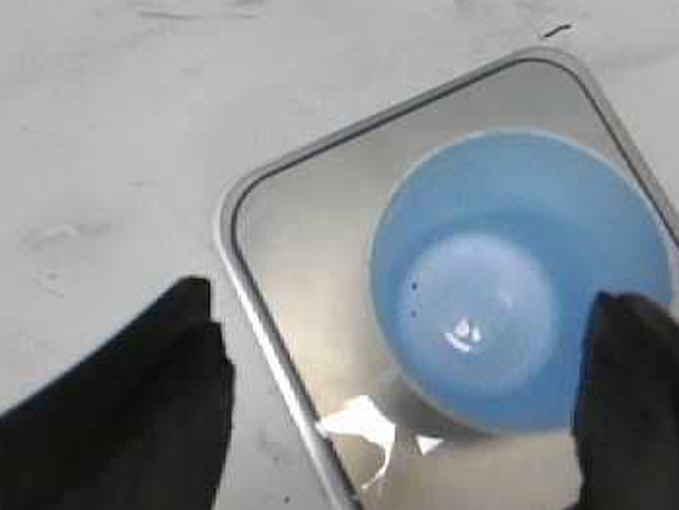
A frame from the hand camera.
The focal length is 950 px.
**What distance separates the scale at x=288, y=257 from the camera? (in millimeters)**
313 millimeters

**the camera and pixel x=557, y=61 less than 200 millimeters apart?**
Nope

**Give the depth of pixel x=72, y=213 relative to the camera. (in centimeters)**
35.6 centimeters

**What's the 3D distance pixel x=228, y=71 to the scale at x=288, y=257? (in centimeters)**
9.4 centimeters

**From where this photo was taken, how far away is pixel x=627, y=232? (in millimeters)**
237 millimeters

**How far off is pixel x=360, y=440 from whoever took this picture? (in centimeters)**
30.2 centimeters

